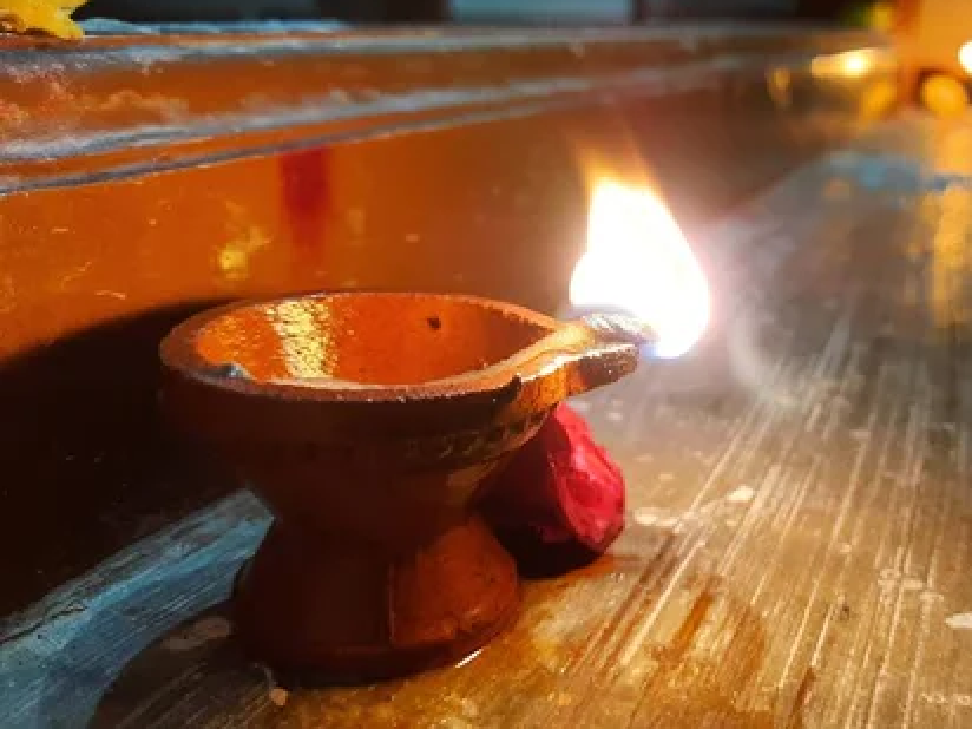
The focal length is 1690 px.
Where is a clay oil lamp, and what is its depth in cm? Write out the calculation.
Location: (378, 458)
Opposite edges: (265, 661), (468, 298)
Apparent size = sqrt((468 - 265)^2 + (661 - 298)^2) = 416 px
True size ≈ 5.6 cm
Distance = focal length * true size / apparent size = 1690 * 5.6 / 416 = 22.8 cm
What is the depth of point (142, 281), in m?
0.250
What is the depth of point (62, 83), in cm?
24.3
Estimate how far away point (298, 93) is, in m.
0.292
